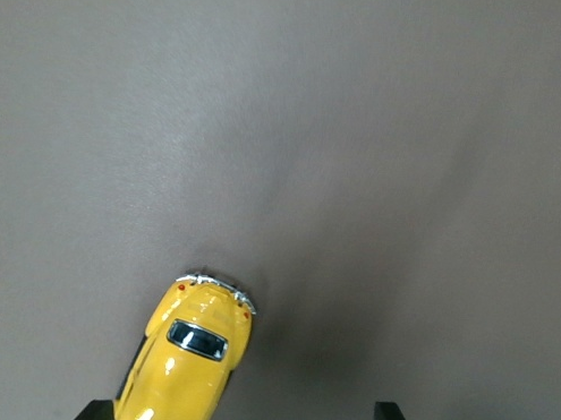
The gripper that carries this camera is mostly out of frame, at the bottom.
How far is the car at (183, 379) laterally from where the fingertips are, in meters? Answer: 0.027 meters to the left or so.
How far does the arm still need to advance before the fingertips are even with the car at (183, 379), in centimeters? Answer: Approx. 1.9 centimeters.
